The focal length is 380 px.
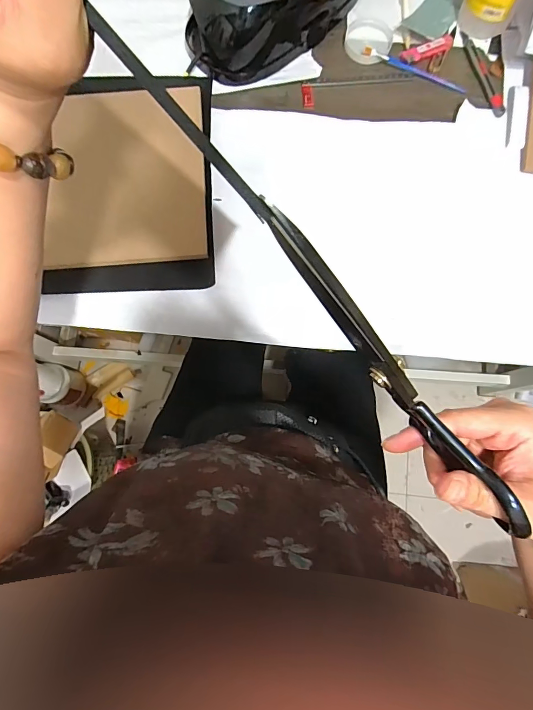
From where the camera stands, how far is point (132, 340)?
1.211 metres

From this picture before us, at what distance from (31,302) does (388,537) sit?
322 mm

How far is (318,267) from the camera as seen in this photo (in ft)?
0.570

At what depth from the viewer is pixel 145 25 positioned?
0.634 m

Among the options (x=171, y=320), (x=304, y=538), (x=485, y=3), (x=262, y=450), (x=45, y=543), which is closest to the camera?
(x=45, y=543)

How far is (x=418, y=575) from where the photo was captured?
260 millimetres

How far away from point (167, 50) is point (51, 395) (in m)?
0.862

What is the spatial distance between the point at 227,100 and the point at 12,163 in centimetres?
47.1

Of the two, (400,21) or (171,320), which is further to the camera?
(400,21)

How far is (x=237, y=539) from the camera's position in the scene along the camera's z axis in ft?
0.792

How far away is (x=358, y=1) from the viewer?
2.005 feet

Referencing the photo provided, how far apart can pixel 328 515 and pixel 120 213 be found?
46.3cm

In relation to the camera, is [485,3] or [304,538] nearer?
[304,538]

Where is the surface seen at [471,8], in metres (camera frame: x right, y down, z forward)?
(0.302, -0.511, 0.569)

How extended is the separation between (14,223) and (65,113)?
41.2 cm

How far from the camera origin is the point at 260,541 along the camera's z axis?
24.6cm

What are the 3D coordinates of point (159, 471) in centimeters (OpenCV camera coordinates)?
(-8.0, 8.7, 28.4)

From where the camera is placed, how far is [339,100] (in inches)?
22.67

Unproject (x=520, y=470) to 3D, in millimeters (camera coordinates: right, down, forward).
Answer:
(154, 70, 233)

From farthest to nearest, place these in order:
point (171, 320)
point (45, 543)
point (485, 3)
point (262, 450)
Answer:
point (485, 3)
point (171, 320)
point (262, 450)
point (45, 543)

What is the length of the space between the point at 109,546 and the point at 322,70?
67.4 centimetres

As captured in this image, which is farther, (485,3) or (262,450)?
(485,3)

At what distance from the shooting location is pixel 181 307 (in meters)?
0.500
